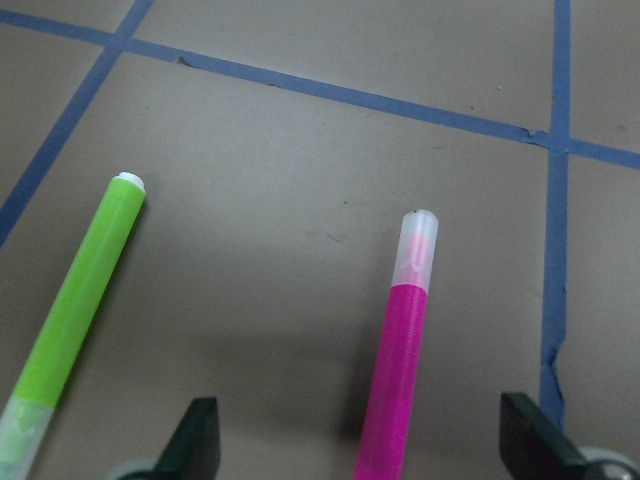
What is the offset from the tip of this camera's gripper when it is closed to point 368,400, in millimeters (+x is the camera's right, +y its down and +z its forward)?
(6, 3, 17)

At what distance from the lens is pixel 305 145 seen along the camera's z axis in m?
0.228

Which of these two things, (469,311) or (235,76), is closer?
(469,311)

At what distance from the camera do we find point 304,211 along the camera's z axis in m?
0.212

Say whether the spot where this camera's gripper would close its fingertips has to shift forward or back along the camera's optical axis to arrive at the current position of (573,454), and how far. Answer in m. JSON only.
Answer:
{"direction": "back", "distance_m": 0.049}

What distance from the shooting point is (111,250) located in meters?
0.189

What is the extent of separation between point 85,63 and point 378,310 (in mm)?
199

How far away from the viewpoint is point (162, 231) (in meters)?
0.204

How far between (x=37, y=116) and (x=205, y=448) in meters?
0.188

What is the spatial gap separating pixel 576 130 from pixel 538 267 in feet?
0.279

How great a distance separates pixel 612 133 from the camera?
0.240 meters

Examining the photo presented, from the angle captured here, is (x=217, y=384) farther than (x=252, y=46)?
No

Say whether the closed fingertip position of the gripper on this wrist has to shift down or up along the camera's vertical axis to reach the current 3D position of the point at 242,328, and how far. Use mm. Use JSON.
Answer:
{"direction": "up", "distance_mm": 22}

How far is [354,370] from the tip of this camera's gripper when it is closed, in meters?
0.023

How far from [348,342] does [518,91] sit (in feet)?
0.545

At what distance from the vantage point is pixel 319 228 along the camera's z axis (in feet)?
0.685

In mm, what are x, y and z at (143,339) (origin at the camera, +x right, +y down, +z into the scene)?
(-70, 39, 184)

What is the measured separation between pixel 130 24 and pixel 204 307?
0.565 feet

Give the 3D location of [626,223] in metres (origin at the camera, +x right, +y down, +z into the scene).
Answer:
(0.143, -0.008, 0.217)

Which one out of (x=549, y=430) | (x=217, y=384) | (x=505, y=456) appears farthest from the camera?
(x=217, y=384)

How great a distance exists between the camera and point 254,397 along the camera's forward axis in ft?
0.578

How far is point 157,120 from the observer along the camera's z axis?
23.0cm

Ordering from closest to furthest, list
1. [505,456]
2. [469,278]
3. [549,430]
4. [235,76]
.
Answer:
[549,430] → [505,456] → [469,278] → [235,76]

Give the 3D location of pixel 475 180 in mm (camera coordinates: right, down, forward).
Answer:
(74, -29, 224)

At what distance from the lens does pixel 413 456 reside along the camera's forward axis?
17.0 centimetres

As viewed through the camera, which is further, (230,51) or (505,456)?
(230,51)

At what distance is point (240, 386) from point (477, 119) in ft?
0.570
